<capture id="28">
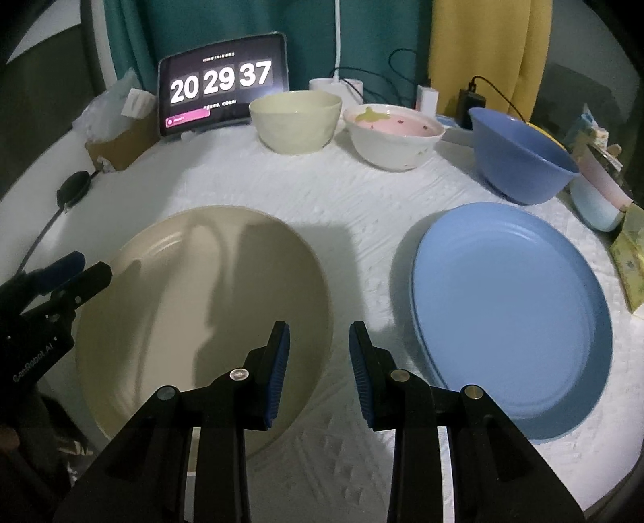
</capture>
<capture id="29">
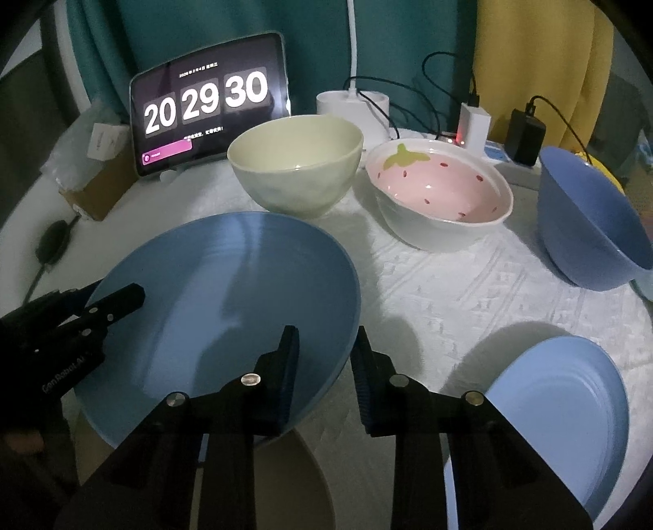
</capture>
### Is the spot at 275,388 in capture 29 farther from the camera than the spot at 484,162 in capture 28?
No

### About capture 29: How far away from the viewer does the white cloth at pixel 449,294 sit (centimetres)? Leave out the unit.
16.9

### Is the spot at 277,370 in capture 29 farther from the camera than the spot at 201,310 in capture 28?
No

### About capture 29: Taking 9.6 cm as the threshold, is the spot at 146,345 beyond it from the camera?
Yes

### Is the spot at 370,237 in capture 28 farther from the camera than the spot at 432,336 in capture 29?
Yes

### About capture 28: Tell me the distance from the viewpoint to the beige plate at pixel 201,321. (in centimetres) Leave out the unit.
15.4

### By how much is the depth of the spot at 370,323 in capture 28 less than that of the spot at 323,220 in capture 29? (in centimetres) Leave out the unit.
7.0

